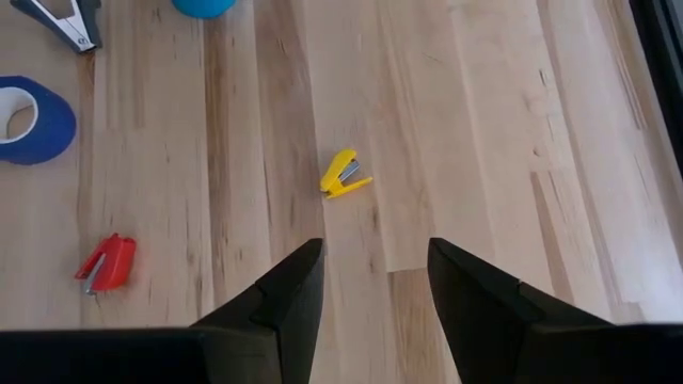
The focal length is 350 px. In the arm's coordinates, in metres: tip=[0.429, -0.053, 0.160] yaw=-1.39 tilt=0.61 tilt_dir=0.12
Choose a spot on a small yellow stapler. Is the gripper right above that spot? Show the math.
Small yellow stapler: at (345, 165)
Spot straight below the gripper: (352, 268)
Offset right in the image ≈ -0.006 m
Offset up in the image ≈ 0.077 m
Image right, in the arm's axes = (cos(yaw), sin(yaw)) = (cos(-1.39), sin(-1.39)) = (0.180, -0.984)
Image up, in the arm's axes = (-sin(yaw), cos(yaw)) = (0.984, 0.180)
Move = offset right × image right + offset up × image up = -0.006 × (0.180, -0.984) + 0.077 × (0.984, 0.180) = (0.075, 0.020) m
Goal = tip + move = (0.429, -0.053) + (0.075, 0.020) = (0.504, -0.033) m
Length of the move = √(0.075² + 0.020²) = 0.078 m
Lined up (within 0.02 m)? 0.078 ≥ 0.02, so no
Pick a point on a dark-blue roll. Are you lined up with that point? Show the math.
Dark-blue roll: at (27, 149)
Spot straight below the gripper: (352, 268)
Offset right in the image ≈ -0.238 m
Offset up in the image ≈ 0.082 m
Image right, in the arm's axes = (cos(yaw), sin(yaw)) = (cos(-1.39), sin(-1.39)) = (0.180, -0.984)
Image up, in the arm's axes = (-sin(yaw), cos(yaw)) = (0.984, 0.180)
Move = offset right × image right + offset up × image up = -0.238 × (0.180, -0.984) + 0.082 × (0.984, 0.180) = (0.038, 0.249) m
Goal = tip + move = (0.429, -0.053) + (0.038, 0.249) = (0.467, 0.196) m
Length of the move = √(0.038² + 0.249²) = 0.252 m
Lined up (within 0.02 m)? 0.252 ≥ 0.02, so no
